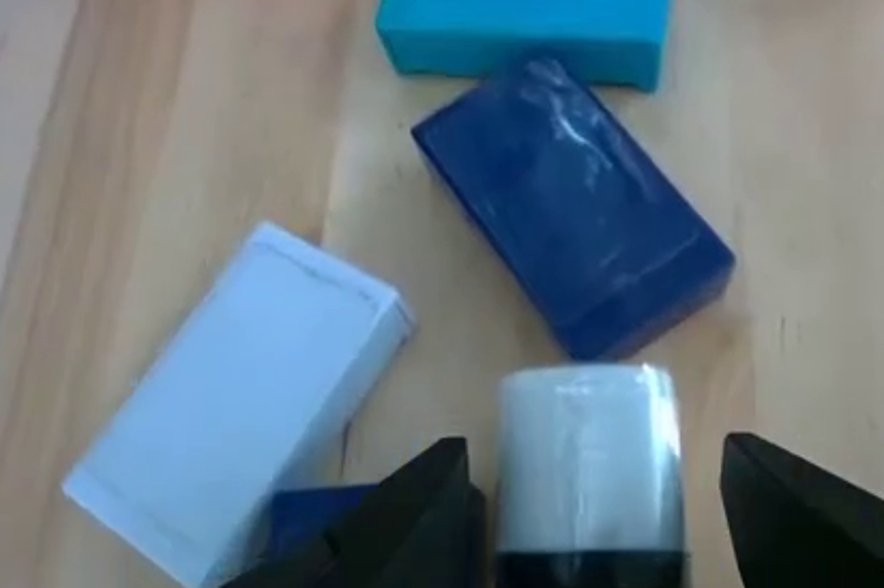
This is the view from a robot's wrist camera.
Is the claw right of the white block at (217, 436)? (Y/N) Y
On screen, relative to the dark blue block at (619, 260), is the white block at (217, 436) up or down? Down
Which way, left or right, should the white block at (217, 436) be dragged across the image to reach the dark blue block at (619, 260)? Right
